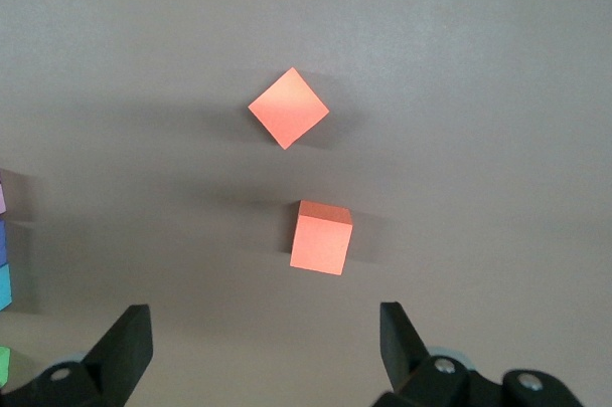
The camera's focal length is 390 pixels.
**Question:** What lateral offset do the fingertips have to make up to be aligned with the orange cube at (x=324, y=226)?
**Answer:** Right by 0.049 metres

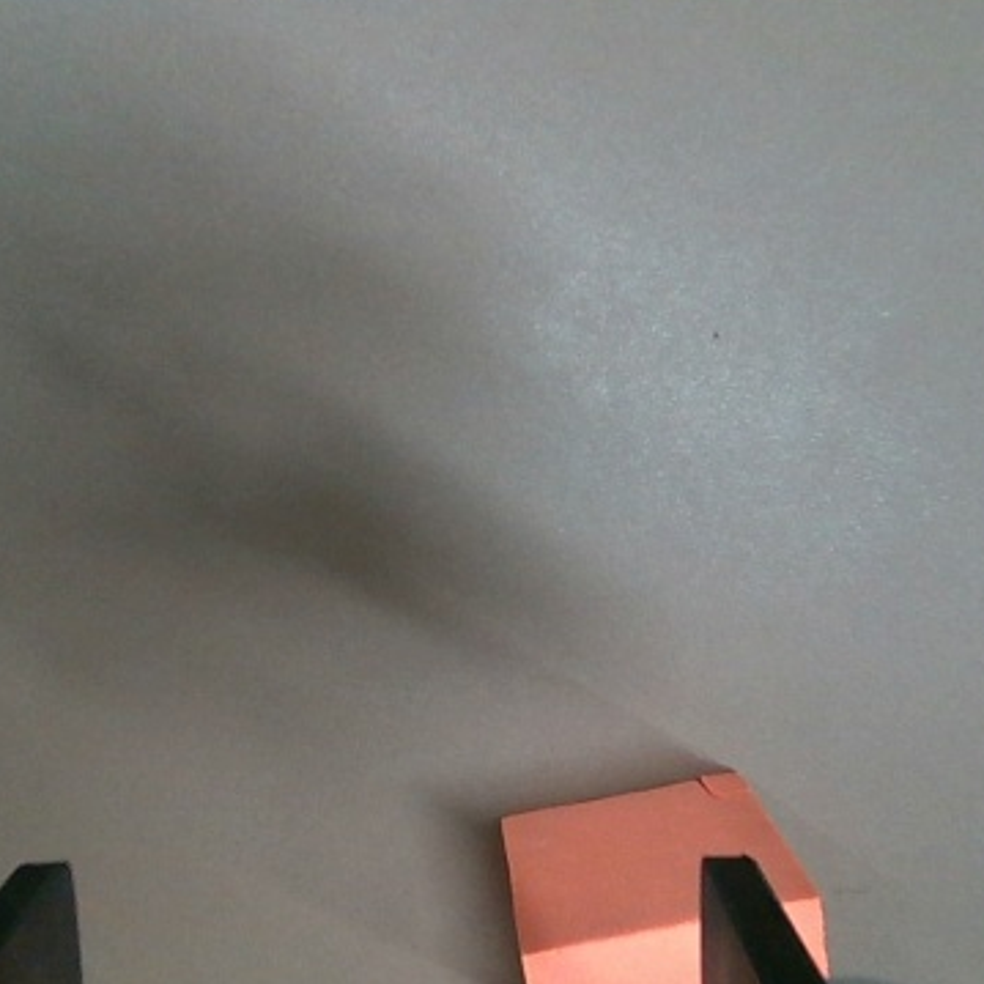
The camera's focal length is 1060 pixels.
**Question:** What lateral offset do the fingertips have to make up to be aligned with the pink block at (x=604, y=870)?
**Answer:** Right by 0.044 metres

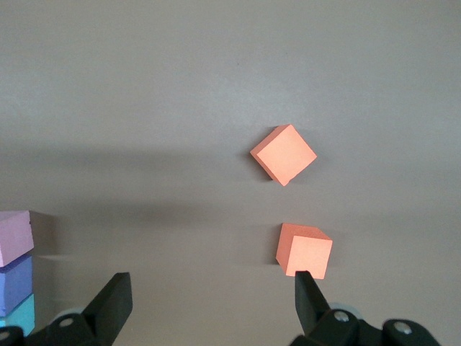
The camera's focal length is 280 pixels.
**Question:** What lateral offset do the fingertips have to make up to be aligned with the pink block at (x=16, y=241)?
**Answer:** Left by 0.288 metres

